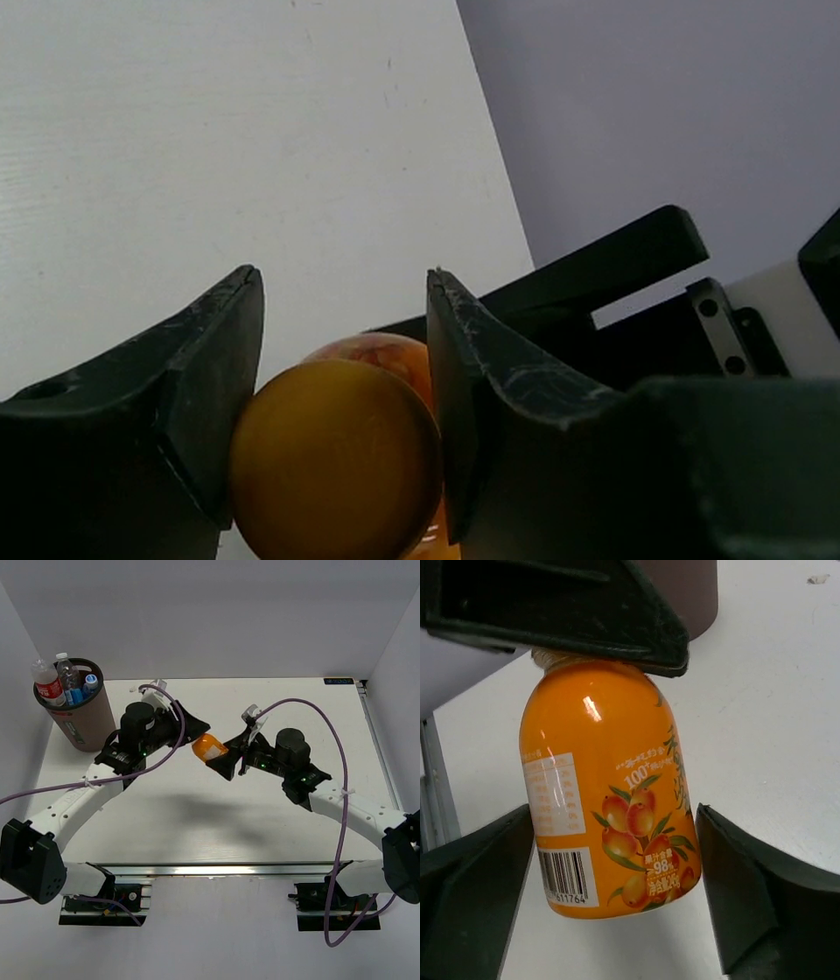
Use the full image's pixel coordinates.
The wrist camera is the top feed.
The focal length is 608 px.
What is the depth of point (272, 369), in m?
0.440
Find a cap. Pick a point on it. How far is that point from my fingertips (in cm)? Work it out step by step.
Where the fingertips would meet: pixel (343, 282), depth ≈ 14.9 cm
Cap: pixel (335, 463), depth ≈ 10.2 cm
Ahead = object depth - fingertip depth = 10.2 - 14.9 = -4.7 cm
Right of the fingertips ≈ 0.0 cm
Down from the fingertips ≈ 2.5 cm
Total distance = √(ahead² + right² + down²) = √((-4.7)² + 0.0² + 2.5²) = 5.3 cm
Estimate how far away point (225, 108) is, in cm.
45.4
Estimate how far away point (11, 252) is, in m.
0.330
